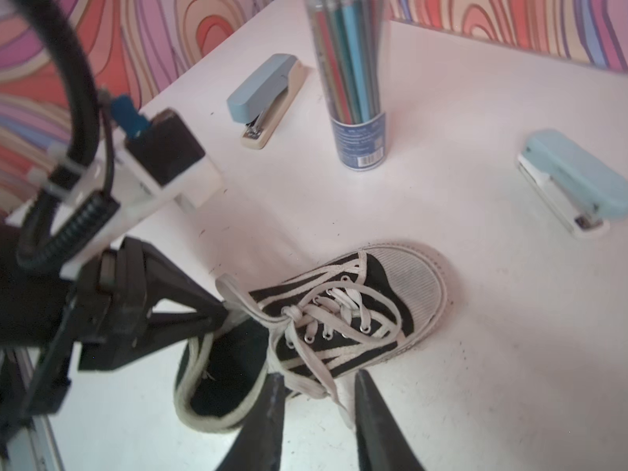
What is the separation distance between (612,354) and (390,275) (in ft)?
0.60

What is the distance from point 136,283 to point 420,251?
0.798 ft

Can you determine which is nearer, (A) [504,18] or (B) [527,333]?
(B) [527,333]

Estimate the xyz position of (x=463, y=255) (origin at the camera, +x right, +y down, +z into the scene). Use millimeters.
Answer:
(152, 19, 262)

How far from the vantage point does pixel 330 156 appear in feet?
1.17

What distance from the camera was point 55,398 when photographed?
0.455 ft

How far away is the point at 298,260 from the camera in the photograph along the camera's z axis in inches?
11.76

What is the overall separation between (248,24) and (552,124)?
23.36 inches

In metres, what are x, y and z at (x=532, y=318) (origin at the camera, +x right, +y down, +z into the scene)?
(0.193, 0.069, 0.225)

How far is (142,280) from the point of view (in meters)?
0.15

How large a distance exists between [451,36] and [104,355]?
573 millimetres

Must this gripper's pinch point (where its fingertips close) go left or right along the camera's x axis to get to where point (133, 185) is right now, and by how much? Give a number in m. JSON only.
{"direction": "left", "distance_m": 0.101}

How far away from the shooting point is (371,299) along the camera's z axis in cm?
24.5

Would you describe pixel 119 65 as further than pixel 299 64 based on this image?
Yes

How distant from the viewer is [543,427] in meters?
0.19

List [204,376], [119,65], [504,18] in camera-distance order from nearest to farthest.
1. [204,376]
2. [504,18]
3. [119,65]

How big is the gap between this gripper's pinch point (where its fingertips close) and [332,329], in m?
0.13

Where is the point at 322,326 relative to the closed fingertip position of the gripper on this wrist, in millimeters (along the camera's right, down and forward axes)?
(3, 23, 135)

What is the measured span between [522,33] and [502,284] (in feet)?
1.24

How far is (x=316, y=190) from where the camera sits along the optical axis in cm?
33.7

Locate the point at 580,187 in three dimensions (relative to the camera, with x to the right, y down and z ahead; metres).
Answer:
(0.235, -0.039, 0.223)

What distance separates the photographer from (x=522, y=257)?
249 millimetres

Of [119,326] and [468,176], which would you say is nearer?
[119,326]

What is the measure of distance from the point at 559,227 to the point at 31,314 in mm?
402

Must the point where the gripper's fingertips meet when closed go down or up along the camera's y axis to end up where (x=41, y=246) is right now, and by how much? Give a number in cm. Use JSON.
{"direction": "up", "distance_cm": 4.6}

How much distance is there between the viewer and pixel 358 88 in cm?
24.2

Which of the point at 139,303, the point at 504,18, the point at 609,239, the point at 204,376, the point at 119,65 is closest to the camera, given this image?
the point at 139,303
